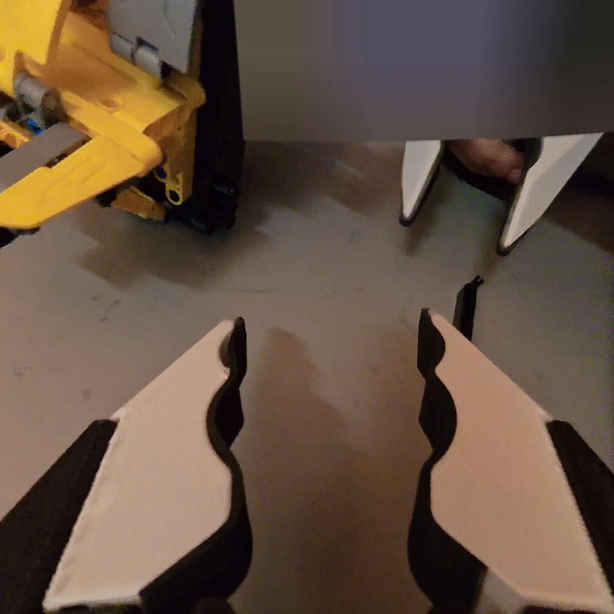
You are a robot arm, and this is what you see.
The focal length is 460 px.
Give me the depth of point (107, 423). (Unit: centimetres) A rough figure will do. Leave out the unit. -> 9
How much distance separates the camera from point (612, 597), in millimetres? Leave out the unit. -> 55
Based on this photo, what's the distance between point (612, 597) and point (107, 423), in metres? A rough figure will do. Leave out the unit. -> 0.09
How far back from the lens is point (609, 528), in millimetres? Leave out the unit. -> 64
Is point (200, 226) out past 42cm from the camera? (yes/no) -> No.
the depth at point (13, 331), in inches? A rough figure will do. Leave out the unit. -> 7
